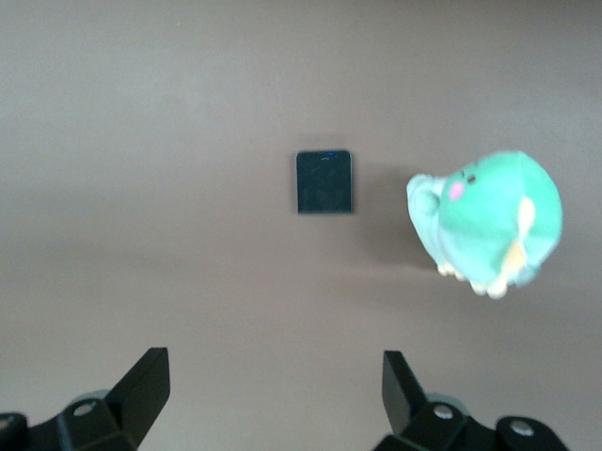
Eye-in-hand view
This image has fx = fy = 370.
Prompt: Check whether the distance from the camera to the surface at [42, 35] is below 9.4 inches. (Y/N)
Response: N.

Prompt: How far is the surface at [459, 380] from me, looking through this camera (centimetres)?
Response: 52.7 centimetres.

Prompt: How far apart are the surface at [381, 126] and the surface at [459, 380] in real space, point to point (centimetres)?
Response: 38.1 centimetres.

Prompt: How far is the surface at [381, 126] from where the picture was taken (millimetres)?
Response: 470 millimetres.

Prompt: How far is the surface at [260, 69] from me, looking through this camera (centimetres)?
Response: 46.8 centimetres.

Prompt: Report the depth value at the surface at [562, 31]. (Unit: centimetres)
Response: 43.1 centimetres.

